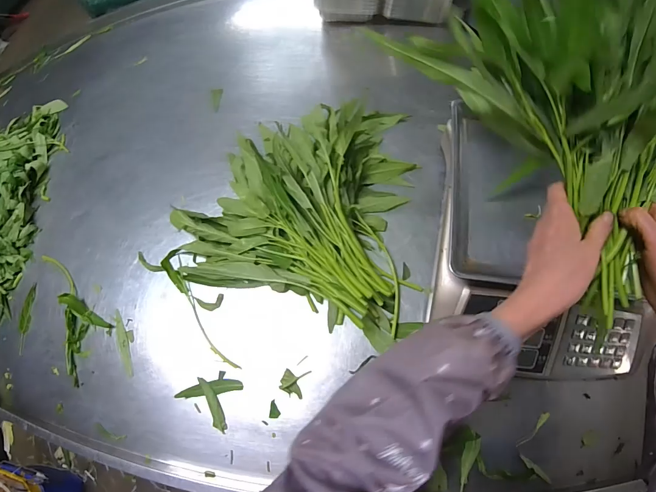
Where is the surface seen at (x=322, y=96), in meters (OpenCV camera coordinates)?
(-0.011, -0.273, 0.641)

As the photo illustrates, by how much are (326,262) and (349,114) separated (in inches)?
9.23

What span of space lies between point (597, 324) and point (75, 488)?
187.3 centimetres

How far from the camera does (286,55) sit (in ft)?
2.254

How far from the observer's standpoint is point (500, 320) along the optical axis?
24.8 centimetres

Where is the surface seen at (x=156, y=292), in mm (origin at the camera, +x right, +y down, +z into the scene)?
(-275, 70, 550)

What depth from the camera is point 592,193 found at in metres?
0.245

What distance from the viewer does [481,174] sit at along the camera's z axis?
0.430m

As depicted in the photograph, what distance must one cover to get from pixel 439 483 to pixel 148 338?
48.2 centimetres

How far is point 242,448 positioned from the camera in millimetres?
461

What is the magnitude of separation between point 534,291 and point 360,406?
0.523 feet

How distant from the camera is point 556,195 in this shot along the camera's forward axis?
285mm

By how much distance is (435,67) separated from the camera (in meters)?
0.342

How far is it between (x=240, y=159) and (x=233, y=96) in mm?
176

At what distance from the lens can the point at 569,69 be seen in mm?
206

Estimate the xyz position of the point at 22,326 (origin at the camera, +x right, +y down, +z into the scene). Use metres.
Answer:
(-0.634, 0.146, 0.568)

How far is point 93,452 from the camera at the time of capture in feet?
1.450

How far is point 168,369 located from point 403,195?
43.9 centimetres
